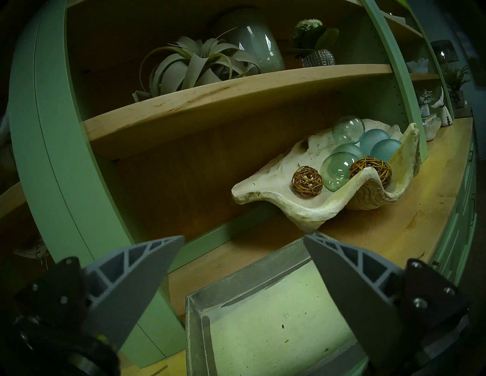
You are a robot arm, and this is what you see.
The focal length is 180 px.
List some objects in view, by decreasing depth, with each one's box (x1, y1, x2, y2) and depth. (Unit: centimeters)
blue glass ball: [332, 116, 365, 145], 52.5 cm
blue glass ball: [359, 128, 390, 156], 51.2 cm
blue glass ball: [331, 143, 366, 159], 50.1 cm
green glass ball: [320, 152, 359, 192], 44.4 cm
brown wicker ball: [291, 166, 323, 198], 44.1 cm
green air plant: [287, 19, 339, 57], 42.6 cm
blue glass ball: [370, 139, 402, 162], 40.5 cm
green ceramic vase: [211, 8, 285, 73], 38.2 cm
gray rectangular tray: [186, 238, 366, 376], 33.7 cm
brown wicker ball: [350, 156, 392, 187], 32.6 cm
green air plant: [133, 34, 260, 102], 29.2 cm

